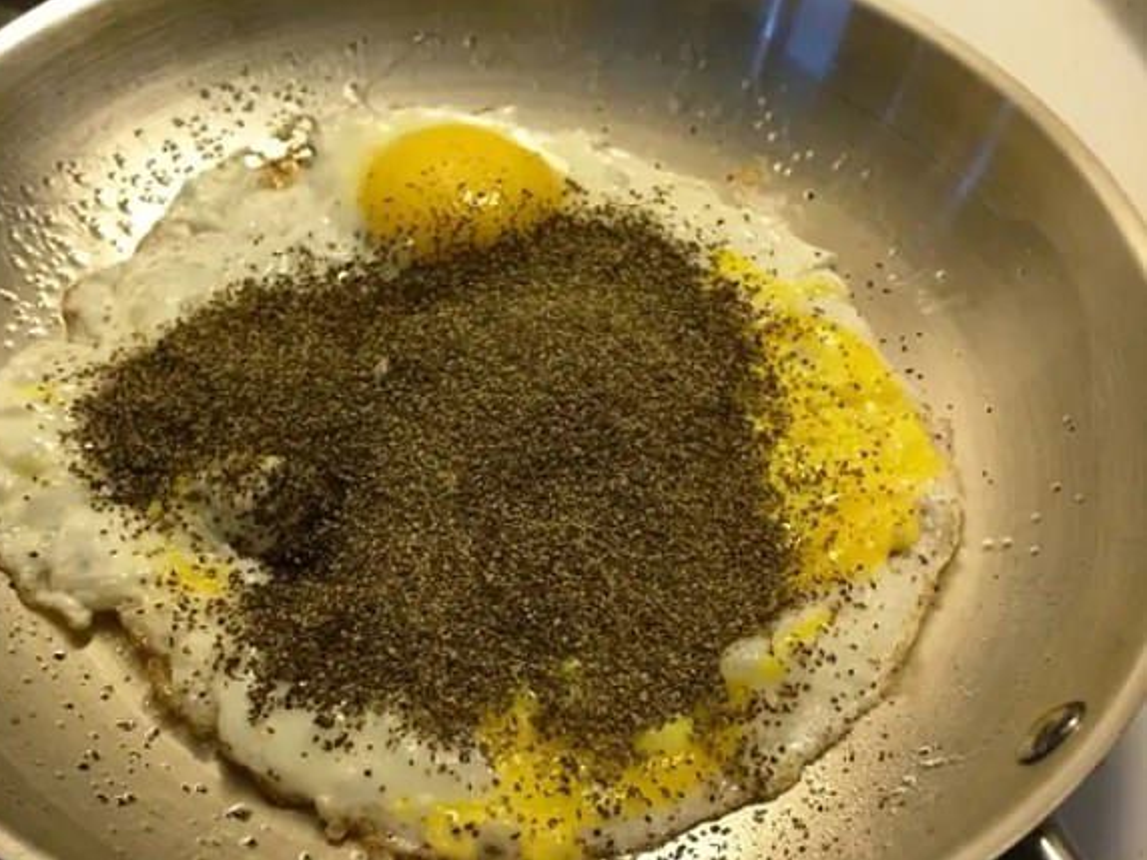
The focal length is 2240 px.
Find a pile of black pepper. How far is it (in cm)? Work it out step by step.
Pixel: (472, 476)
Opposite edges: (75, 434), (773, 512)
Size in the image = sqrt((773 - 75)^2 + (512 - 434)^2) = 702 px
Physical size ≈ 17.0 cm
Distance = focal length * physical size / size in the image = 2240 * 17.0 / 702 = 54.2 cm
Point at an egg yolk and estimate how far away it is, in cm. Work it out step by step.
Pixel: (568, 786)
Opposite edges: (424, 826), (740, 742)
Size in the image = sqrt((740 - 424)^2 + (826 - 742)^2) = 327 px
Physical size ≈ 7.4 cm
Distance = focal length * physical size / size in the image = 2240 * 7.4 / 327 = 50.7 cm
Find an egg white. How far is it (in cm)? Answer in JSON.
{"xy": [183, 636], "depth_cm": 51.8}
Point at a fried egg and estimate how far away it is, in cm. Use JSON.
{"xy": [512, 764], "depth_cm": 50.4}
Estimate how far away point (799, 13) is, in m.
0.622
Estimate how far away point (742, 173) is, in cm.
62.9
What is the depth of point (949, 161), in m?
0.606
